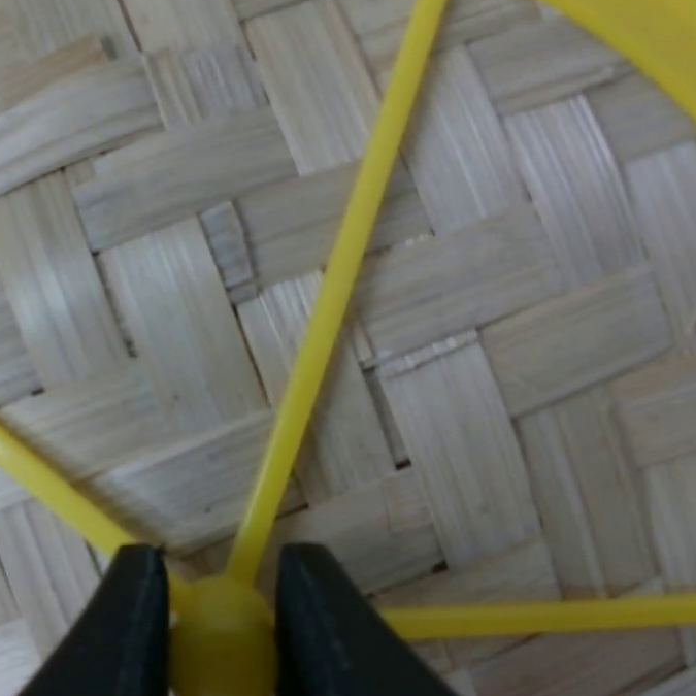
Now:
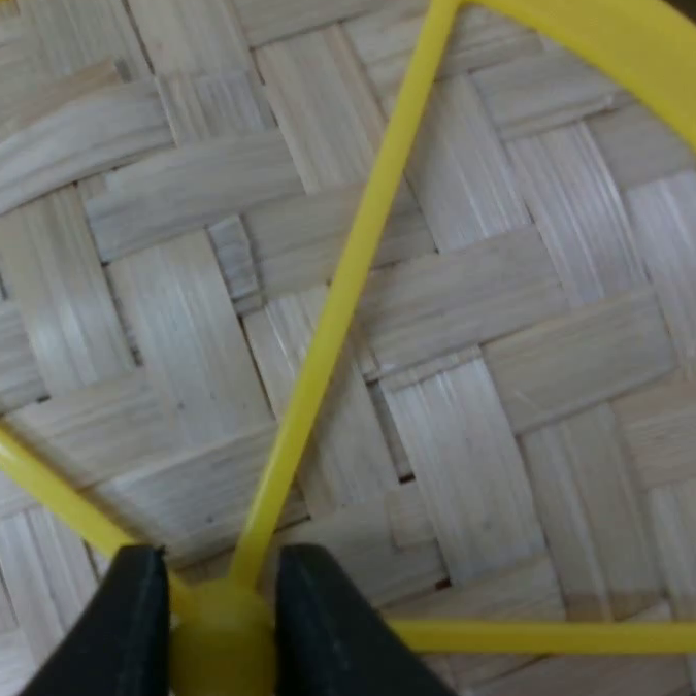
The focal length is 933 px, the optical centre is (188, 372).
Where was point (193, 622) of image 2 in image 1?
on the gripper
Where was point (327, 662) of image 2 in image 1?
on the gripper
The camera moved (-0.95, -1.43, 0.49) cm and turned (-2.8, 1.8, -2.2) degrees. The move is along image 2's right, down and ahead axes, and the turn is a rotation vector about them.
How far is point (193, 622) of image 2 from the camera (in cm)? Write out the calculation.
In image 1: it moves with the camera, so can't triangulate
Depth: about 11.3 cm
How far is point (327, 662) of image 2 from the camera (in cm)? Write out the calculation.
In image 1: it moves with the camera, so can't triangulate
Depth: about 8.7 cm
